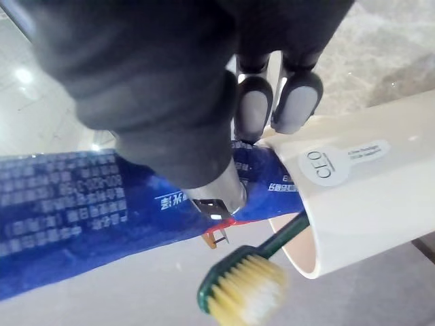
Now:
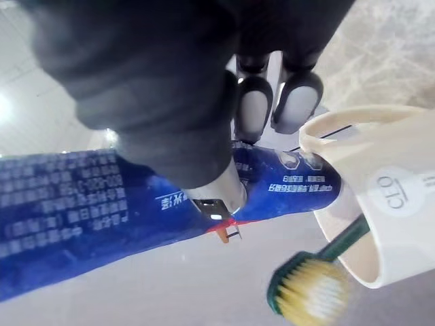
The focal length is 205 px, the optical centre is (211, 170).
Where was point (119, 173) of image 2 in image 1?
on the gripper
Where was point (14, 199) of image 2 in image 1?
moved
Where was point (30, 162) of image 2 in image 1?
on the gripper
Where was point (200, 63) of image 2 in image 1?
on the gripper
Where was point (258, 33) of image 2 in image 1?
on the gripper
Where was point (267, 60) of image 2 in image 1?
on the gripper
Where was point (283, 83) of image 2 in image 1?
on the gripper
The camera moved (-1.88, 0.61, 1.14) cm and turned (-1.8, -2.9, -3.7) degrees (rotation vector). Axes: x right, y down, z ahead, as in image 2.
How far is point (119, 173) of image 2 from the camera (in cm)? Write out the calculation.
Match in image 1: it moves with the camera, so can't triangulate
Depth ≈ 10.2 cm
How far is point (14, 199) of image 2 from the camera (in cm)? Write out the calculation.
Match in image 1: it moved, so can't triangulate
Depth ≈ 8.2 cm
